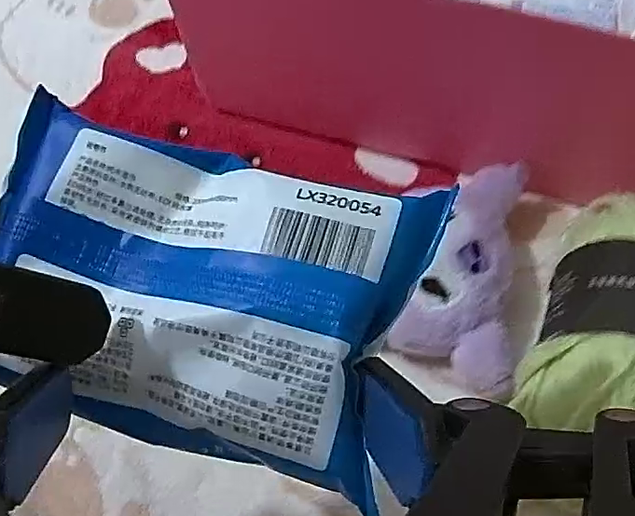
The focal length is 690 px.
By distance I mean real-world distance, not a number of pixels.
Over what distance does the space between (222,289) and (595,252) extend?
0.510 ft

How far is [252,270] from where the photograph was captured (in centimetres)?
14.7

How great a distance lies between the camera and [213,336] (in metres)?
0.146

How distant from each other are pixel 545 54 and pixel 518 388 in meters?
0.127

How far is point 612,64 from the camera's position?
24.5cm

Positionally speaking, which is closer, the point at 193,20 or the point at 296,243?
the point at 296,243

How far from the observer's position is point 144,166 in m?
0.164

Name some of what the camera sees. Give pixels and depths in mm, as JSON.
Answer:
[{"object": "purple plush toy", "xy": [470, 298], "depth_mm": 276}, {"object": "green yarn ball", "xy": [628, 326], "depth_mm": 216}]

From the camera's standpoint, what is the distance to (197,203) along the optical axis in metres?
0.162

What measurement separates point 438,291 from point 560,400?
2.94 inches

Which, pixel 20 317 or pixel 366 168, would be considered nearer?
pixel 20 317

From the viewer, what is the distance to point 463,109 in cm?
30.2

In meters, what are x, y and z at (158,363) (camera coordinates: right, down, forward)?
(-0.034, 0.023, 0.149)

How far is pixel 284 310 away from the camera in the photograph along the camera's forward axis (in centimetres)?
14.2

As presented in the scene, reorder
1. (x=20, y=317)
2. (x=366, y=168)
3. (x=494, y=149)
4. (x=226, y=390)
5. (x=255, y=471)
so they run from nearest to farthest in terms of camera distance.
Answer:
(x=20, y=317), (x=226, y=390), (x=255, y=471), (x=494, y=149), (x=366, y=168)

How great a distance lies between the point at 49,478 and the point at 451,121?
236 mm

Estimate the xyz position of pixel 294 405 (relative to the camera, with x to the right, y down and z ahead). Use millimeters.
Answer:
(-4, 31, 142)

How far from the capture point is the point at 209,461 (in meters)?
0.269
